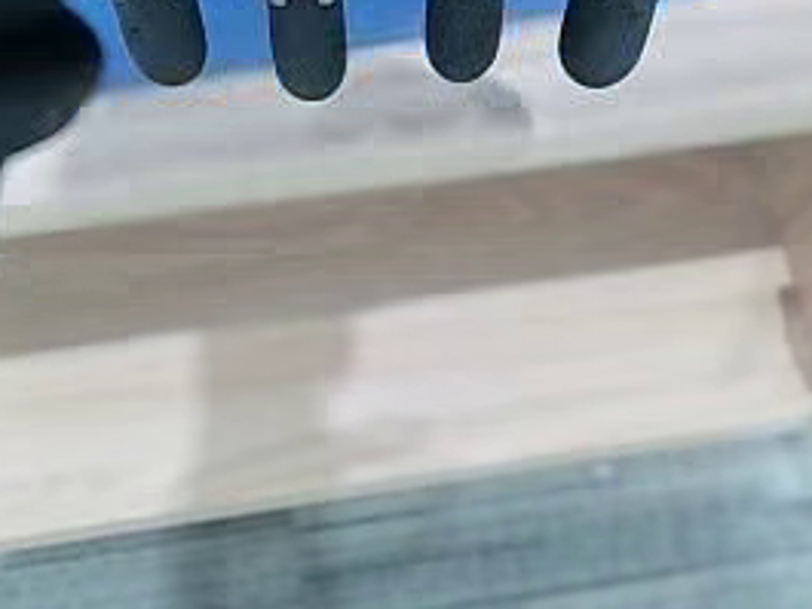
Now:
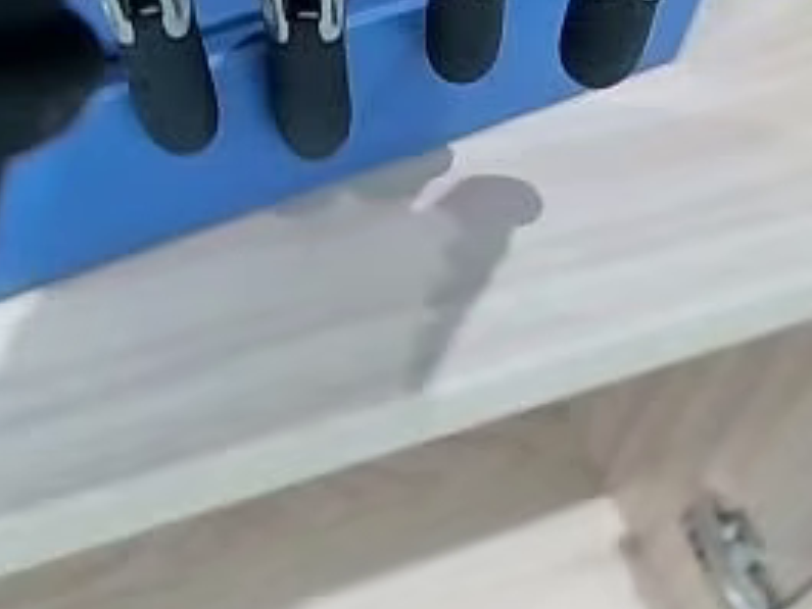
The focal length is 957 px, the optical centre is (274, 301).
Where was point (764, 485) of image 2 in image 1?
out of view
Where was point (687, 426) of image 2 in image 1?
out of view
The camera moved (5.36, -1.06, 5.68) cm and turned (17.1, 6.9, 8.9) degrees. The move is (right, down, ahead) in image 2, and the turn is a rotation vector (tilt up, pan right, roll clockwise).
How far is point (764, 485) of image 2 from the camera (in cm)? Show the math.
Same point in image 1: out of view, so can't triangulate
Depth: about 44.7 cm
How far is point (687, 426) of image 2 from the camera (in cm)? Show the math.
Same point in image 1: out of view, so can't triangulate
Depth: about 48.2 cm
